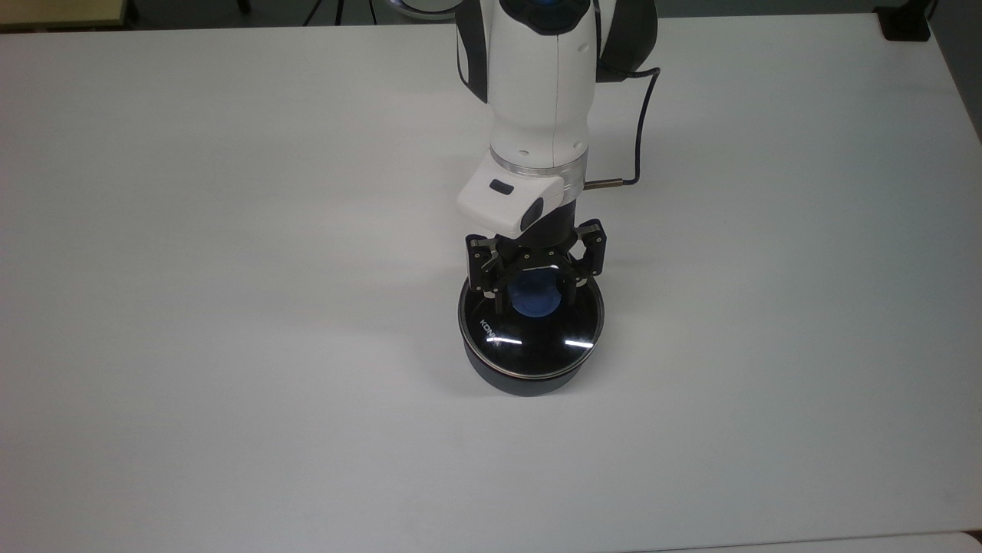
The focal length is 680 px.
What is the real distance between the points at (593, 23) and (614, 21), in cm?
8.4
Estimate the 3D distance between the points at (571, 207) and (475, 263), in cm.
11.7
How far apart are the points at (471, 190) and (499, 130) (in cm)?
5.5
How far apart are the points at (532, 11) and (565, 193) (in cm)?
16.2
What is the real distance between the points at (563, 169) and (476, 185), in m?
0.075
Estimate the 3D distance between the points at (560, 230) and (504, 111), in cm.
14.0
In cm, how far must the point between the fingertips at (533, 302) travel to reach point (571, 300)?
4.2
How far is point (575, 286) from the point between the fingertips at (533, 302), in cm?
5.5
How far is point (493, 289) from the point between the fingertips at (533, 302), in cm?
6.6
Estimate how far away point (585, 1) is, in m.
0.509
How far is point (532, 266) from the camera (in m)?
0.703
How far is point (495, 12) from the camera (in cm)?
50.9
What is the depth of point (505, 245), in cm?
67.6
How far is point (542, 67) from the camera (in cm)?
50.6
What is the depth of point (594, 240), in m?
0.688
